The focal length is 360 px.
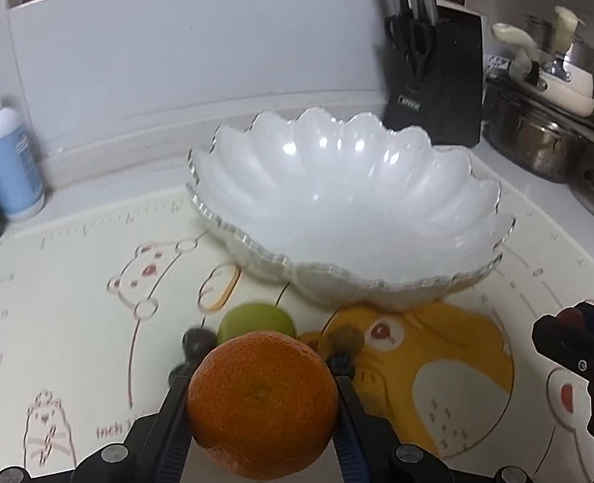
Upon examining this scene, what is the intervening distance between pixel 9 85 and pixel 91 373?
0.355 metres

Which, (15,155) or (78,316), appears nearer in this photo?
(78,316)

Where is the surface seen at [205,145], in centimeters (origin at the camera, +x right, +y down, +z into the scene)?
(-11.9, -13.1, 46.9)

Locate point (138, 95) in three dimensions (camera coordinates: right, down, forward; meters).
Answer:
(-0.192, -0.190, 0.400)

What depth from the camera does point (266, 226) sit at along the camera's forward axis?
13.05 inches

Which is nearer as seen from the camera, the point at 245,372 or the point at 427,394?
the point at 245,372

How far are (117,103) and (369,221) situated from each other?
331mm

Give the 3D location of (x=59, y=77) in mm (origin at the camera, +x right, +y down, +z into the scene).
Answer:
(-270, -207, 333)

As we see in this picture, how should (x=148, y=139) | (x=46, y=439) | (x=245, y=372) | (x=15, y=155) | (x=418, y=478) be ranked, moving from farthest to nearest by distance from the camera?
(x=148, y=139) → (x=15, y=155) → (x=46, y=439) → (x=245, y=372) → (x=418, y=478)

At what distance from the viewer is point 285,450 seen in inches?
3.18

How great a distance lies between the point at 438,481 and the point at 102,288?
284mm

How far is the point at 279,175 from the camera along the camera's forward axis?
391mm

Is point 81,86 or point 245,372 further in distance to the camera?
point 81,86

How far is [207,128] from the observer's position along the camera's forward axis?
1.502 ft

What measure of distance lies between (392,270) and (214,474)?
211mm

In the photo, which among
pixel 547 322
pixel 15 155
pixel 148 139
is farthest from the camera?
pixel 148 139

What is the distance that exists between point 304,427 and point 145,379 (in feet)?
0.550

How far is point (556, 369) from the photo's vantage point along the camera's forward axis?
9.36 inches

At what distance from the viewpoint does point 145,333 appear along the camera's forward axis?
0.239 m

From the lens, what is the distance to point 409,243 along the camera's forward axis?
0.332m

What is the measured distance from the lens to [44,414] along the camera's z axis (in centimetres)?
17.8

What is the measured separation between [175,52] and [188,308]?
0.323 meters

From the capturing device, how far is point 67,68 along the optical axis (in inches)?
13.06
